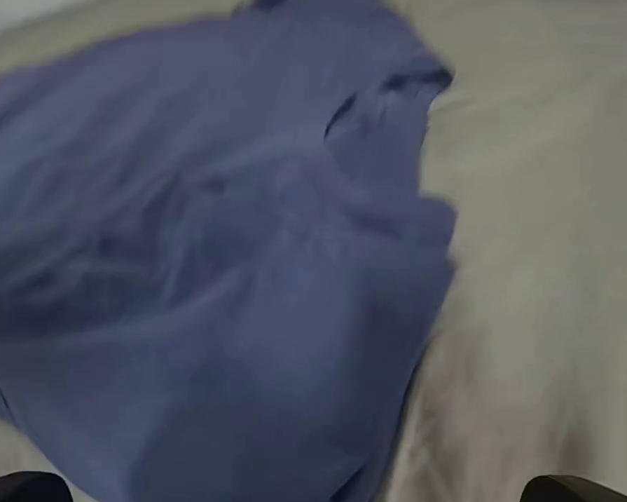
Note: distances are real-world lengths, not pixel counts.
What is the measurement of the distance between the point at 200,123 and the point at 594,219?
270mm

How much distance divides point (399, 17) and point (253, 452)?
0.418 meters

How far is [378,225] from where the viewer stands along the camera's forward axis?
205 mm

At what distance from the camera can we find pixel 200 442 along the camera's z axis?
0.146 meters

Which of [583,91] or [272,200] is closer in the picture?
[272,200]

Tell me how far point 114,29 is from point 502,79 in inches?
21.64

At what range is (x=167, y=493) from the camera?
0.434 feet

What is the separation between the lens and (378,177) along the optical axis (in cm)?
22.6

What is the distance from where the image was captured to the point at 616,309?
6.57 inches

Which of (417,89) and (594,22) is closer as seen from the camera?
(417,89)

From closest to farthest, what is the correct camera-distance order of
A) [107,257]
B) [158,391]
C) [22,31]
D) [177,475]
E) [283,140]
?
1. [177,475]
2. [158,391]
3. [107,257]
4. [283,140]
5. [22,31]

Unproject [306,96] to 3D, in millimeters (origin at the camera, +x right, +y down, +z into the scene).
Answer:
(-4, -114, 280)

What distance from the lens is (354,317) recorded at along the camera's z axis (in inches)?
6.86

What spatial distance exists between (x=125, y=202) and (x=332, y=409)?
0.575ft

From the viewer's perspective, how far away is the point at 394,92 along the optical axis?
0.279m

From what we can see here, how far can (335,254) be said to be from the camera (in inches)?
7.62

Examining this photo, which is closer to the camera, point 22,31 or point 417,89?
point 417,89

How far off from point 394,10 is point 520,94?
0.639 ft

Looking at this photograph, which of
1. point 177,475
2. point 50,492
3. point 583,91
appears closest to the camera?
point 50,492

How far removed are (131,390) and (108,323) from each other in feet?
0.127

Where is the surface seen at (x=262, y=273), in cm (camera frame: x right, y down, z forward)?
(-2.5, 1.0, 19.0)

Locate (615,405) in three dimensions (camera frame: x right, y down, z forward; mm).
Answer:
(140, 66, 139)

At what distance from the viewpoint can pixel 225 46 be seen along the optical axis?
34.4cm
